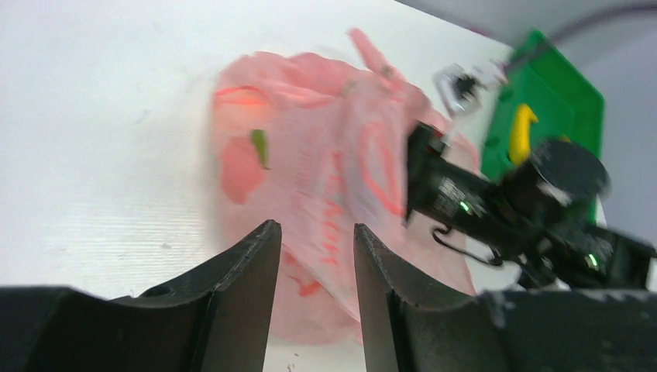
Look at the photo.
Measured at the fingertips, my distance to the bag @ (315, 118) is 0.173 meters.
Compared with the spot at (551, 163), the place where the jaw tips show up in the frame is lower.
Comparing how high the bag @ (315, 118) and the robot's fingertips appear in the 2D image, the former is higher.
